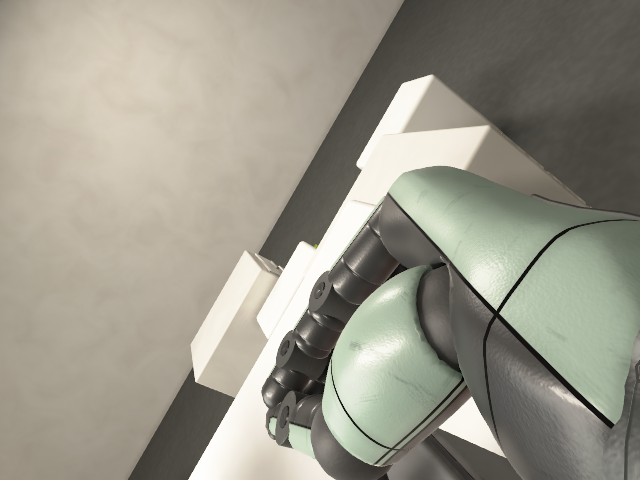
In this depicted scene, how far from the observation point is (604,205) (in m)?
1.385

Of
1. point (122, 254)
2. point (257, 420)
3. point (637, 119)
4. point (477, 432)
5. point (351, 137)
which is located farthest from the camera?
point (122, 254)

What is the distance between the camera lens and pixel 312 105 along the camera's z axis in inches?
167.82

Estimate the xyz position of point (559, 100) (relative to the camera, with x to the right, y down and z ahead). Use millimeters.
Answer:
(949, -553, 1791)

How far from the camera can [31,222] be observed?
369.6 centimetres

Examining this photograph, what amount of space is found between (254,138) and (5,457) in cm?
355.7

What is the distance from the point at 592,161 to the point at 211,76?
327.0 cm

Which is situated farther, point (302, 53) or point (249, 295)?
point (302, 53)

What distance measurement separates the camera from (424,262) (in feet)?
0.334

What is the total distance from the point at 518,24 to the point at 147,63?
9.400ft

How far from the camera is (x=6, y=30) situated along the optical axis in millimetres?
3421

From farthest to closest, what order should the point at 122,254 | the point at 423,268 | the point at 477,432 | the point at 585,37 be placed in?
1. the point at 122,254
2. the point at 585,37
3. the point at 477,432
4. the point at 423,268

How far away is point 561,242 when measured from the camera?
68mm

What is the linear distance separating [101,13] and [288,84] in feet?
5.241

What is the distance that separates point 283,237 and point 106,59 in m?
2.035

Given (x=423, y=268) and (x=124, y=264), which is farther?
(x=124, y=264)

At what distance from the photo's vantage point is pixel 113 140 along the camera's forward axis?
3.782 m

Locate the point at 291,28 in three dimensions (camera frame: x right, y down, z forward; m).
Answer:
(-0.257, -1.908, 4.079)

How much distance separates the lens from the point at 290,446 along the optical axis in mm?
140

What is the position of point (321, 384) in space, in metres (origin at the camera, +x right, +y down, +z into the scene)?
(0.001, 0.055, 0.171)

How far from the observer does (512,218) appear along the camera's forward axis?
81 mm

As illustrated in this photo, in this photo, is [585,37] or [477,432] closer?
[477,432]

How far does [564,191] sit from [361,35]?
12.028ft
